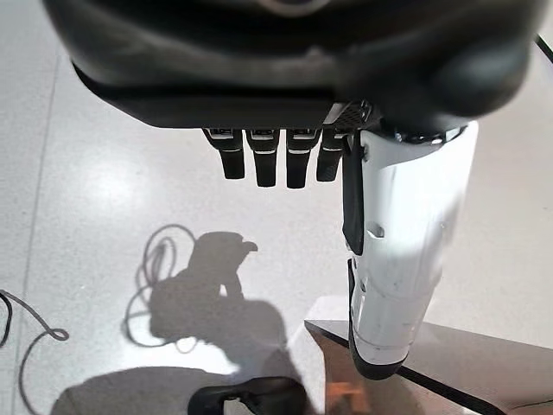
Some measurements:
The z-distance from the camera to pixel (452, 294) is 63.6 cm.
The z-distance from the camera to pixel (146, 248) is 48.7 cm.
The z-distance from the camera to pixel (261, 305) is 50.8 cm.
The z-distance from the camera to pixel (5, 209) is 45.2 cm.
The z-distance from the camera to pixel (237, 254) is 53.0 cm.
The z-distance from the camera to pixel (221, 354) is 46.0 cm.
